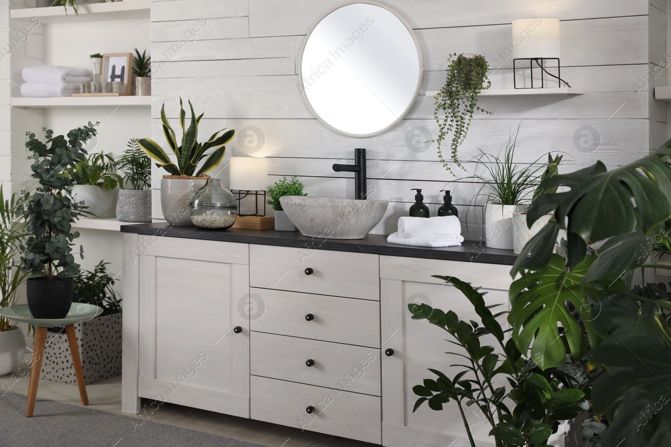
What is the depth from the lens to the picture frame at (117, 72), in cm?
324.6
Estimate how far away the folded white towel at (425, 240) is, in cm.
213.3
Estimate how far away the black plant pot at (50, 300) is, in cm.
253.3
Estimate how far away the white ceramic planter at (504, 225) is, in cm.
208.8
